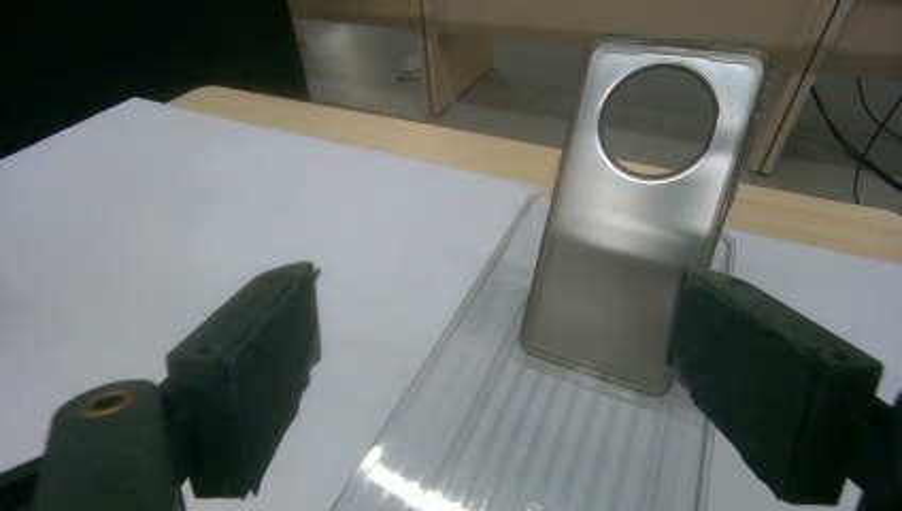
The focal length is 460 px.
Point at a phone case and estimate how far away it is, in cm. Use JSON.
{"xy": [626, 224], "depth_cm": 23.0}
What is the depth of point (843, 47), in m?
1.172
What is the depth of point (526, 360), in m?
0.260
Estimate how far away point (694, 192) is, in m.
0.216
